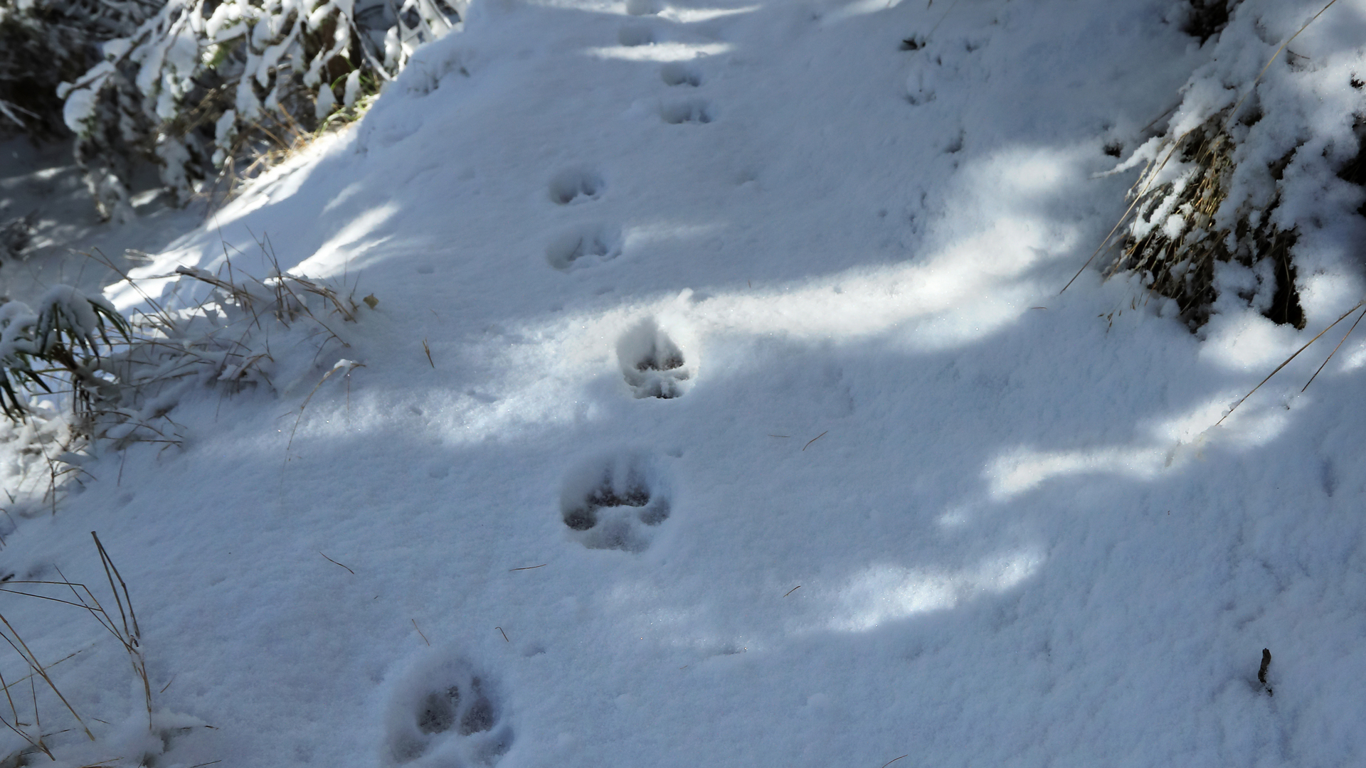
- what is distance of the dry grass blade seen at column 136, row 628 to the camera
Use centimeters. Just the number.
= 86.4
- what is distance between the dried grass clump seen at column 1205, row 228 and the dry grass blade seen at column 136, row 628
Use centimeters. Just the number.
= 119.1
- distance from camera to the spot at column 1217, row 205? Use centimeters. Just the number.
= 92.8
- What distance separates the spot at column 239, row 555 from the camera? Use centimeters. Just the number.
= 97.7
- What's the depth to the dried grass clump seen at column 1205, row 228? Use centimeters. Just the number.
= 93.9
